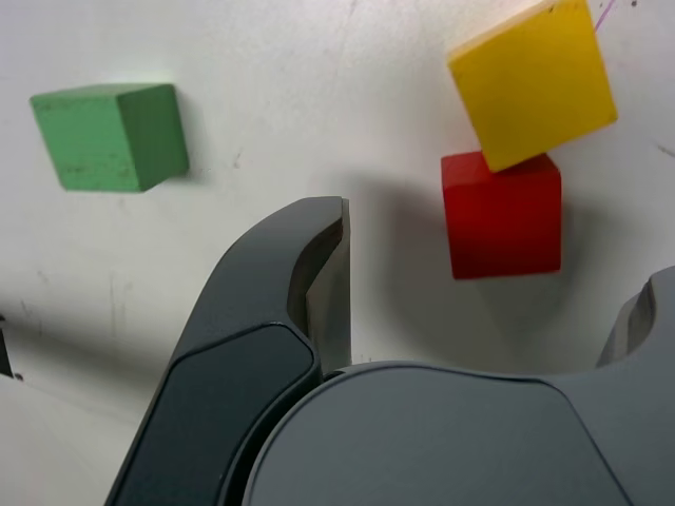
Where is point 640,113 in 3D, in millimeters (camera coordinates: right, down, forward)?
(118, -54, 157)

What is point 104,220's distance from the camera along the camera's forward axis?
240mm

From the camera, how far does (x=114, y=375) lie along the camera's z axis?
31.4 cm

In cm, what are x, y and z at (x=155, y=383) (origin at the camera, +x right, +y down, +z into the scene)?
(-13.4, 9.7, 30.8)

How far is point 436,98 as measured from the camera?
0.558 feet

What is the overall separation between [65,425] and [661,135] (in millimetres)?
465

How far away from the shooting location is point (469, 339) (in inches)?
8.94

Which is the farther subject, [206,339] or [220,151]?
[220,151]

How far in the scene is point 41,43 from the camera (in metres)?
0.194

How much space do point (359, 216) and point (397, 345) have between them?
84mm

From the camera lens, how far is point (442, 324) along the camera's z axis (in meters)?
0.226

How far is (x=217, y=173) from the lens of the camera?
20.9 cm

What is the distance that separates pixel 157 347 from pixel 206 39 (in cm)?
20.4

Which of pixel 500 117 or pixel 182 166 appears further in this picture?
pixel 182 166

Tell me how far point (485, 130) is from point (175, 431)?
12.4 cm

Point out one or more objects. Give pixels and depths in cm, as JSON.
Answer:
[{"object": "yellow cube", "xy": [532, 79], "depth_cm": 12.5}]

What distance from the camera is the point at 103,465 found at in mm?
385

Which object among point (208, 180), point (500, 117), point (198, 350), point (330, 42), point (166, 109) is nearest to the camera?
point (198, 350)
